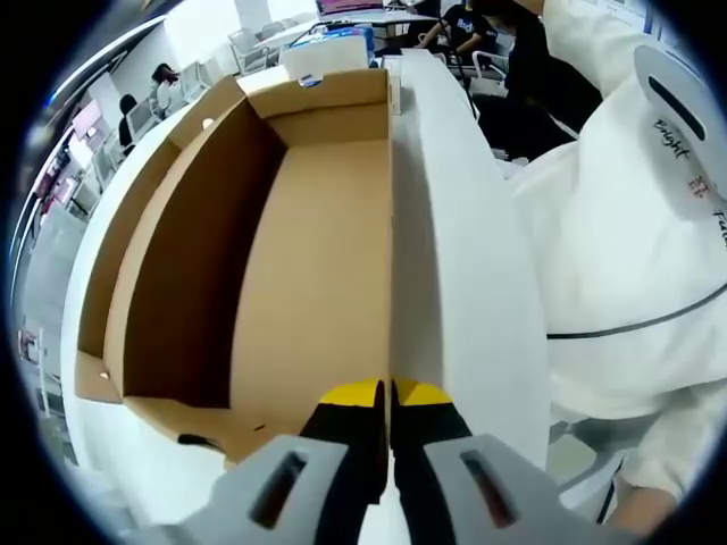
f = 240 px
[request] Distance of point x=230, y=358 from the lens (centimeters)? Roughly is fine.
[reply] Around 16 centimeters.
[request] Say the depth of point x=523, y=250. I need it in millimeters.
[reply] Around 184 millimeters.
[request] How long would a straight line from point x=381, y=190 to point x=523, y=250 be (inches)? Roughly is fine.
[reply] Around 5 inches.
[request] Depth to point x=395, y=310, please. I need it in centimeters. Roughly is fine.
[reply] Around 17 centimeters.
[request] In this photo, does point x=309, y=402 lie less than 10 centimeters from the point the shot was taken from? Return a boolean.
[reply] False
